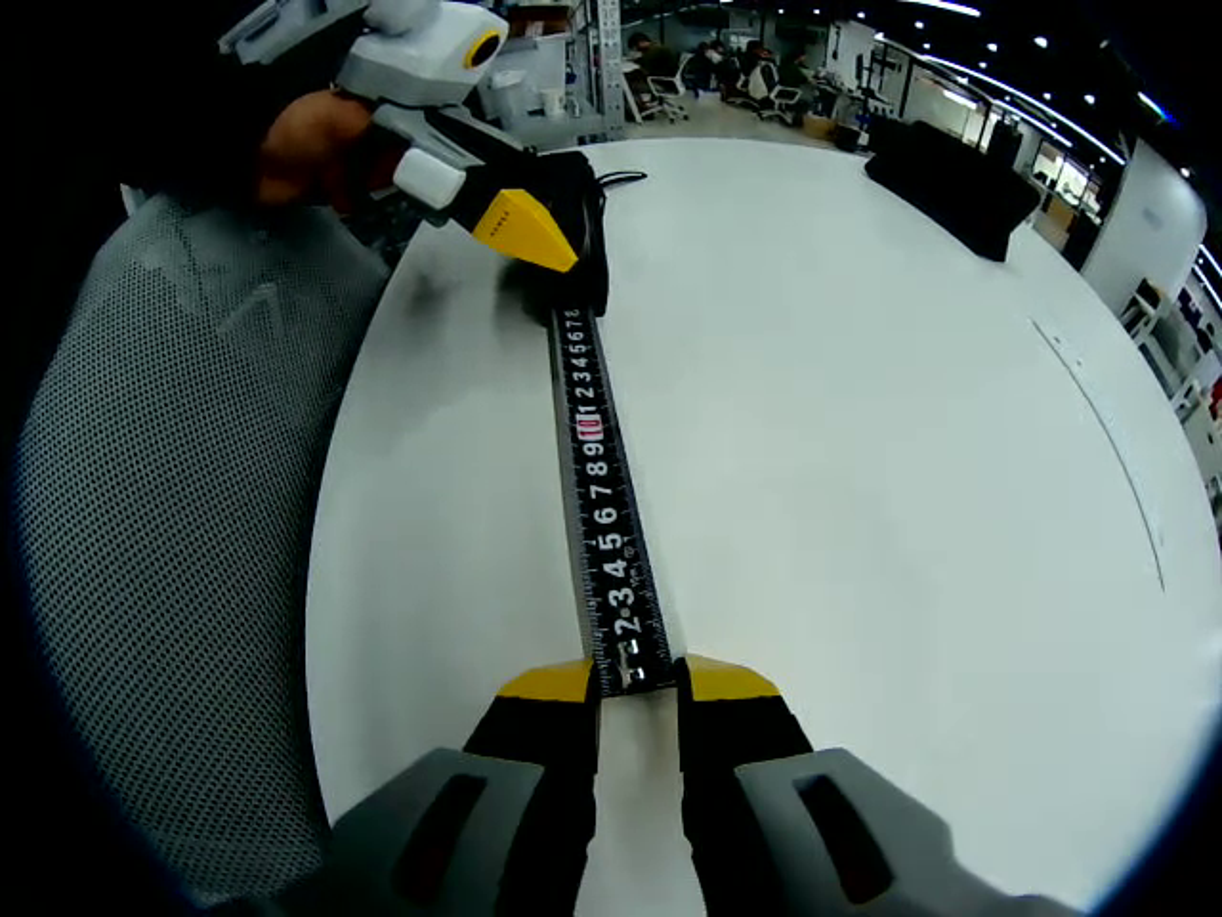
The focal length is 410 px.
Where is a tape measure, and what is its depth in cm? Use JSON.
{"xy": [613, 577], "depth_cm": 12.8}
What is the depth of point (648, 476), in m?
0.162
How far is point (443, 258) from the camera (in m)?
0.272
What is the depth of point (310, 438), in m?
0.189
